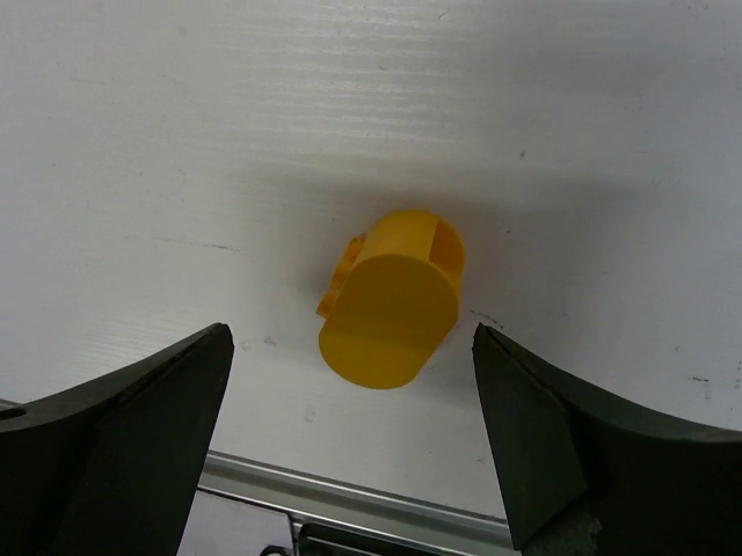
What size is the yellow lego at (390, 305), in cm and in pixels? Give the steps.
Actual span ≈ 7.0 cm
Edge pixels: (352, 383), (436, 215)
Span in pixels = √((436 − 352)² + (383 − 215)²) = 188 px
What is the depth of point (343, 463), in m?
0.263
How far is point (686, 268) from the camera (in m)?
0.151
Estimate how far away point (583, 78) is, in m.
0.126
